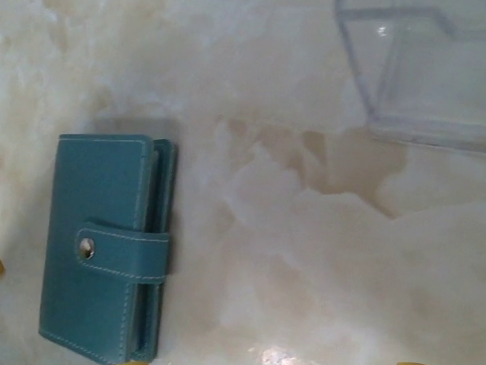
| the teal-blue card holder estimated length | 10 centimeters. |
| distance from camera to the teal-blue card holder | 17 centimeters. |
